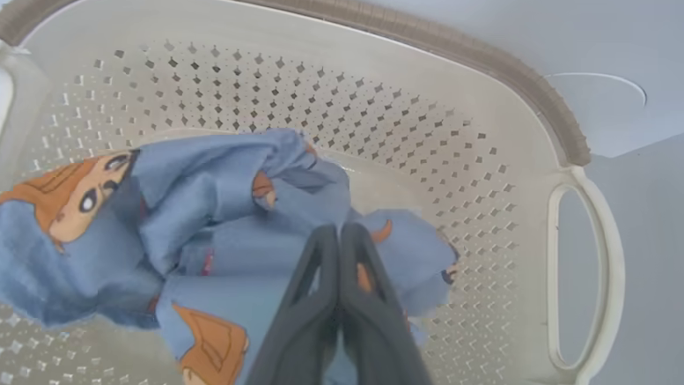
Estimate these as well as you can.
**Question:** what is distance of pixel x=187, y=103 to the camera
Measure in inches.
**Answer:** 11.5 in

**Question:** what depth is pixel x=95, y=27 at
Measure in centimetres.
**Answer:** 21.5 cm

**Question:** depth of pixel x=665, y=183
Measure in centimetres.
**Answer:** 38.3 cm

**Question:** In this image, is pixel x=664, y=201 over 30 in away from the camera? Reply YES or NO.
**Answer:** NO

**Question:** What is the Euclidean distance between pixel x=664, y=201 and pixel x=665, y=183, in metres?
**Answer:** 0.017 m

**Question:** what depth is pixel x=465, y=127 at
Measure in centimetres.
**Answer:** 29.4 cm

